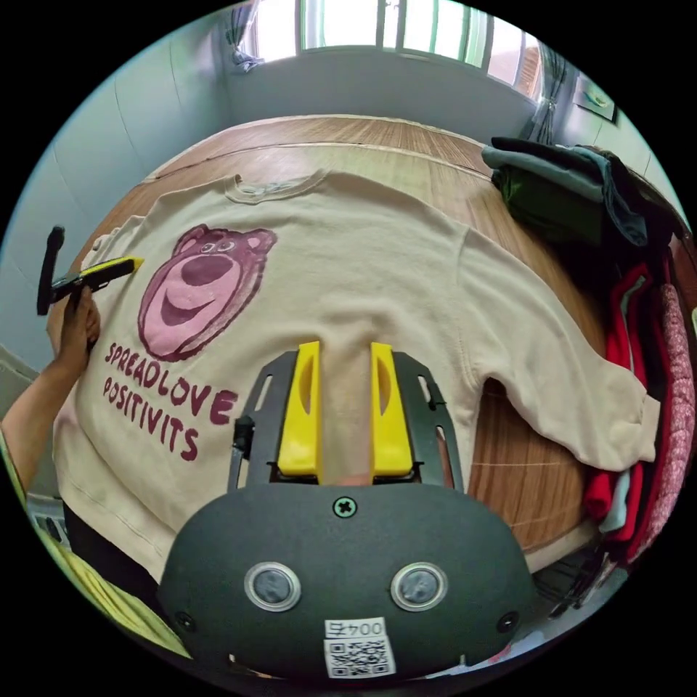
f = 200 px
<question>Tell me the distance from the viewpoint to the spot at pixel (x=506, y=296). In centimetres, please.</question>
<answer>Depth: 17.7 centimetres.</answer>
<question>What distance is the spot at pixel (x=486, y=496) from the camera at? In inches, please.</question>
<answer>That's 4.6 inches.</answer>
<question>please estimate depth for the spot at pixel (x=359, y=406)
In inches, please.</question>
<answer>About 5.5 inches from the camera.</answer>
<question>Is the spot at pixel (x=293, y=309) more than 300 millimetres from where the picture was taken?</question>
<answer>no</answer>
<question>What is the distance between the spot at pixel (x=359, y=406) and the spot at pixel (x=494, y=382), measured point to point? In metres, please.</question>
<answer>Roughly 0.122 metres.</answer>
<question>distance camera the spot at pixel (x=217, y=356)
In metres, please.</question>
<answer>0.149 metres or so.</answer>
